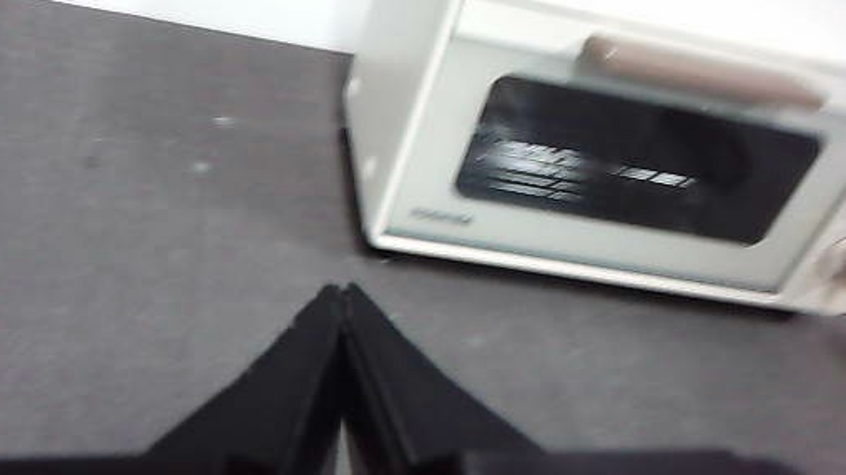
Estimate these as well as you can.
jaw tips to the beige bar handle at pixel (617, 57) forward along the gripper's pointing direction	11.1 inches
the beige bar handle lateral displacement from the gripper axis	5.7 inches right
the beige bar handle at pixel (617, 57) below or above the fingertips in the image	above
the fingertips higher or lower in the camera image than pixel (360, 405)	higher
